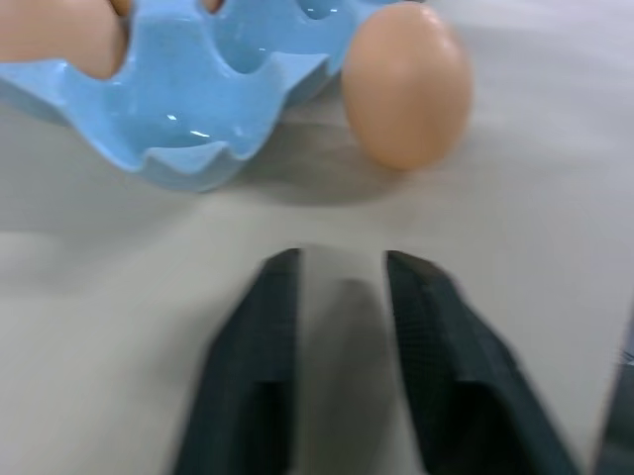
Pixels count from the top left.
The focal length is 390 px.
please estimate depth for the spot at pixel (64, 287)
95 mm
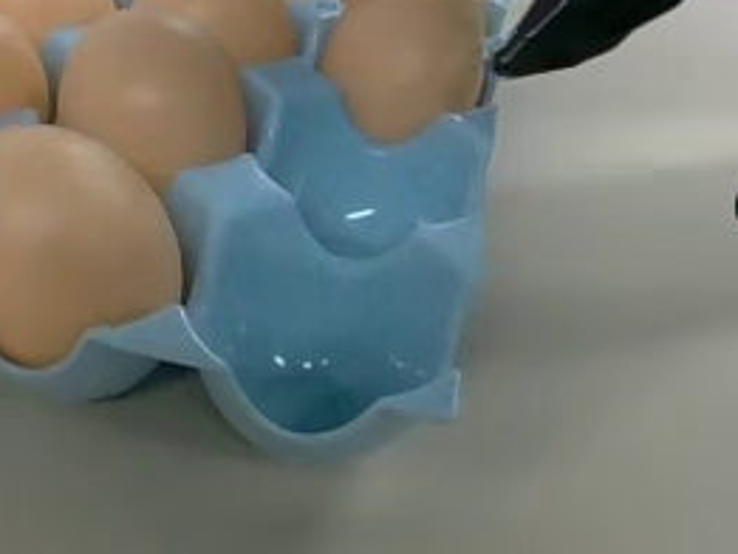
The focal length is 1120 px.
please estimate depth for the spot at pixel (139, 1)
250 mm
